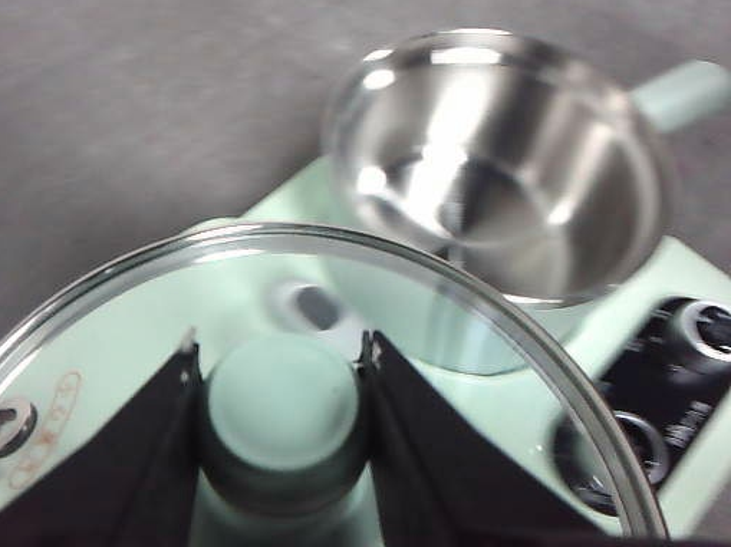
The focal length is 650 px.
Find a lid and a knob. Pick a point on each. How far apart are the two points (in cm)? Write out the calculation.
Lid: at (229, 287), depth ≈ 18.7 cm
Knob: at (697, 342), depth ≈ 33.0 cm
Gap across the image ≈ 22.9 cm
Depth gap = 33.0 − 18.7 = 14.3 cm
Distance = √(gap across the image² + depth gap²) = √(22.9² + 14.3²) = 27.0 cm
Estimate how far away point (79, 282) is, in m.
0.178
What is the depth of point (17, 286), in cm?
41.8
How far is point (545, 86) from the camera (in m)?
0.352
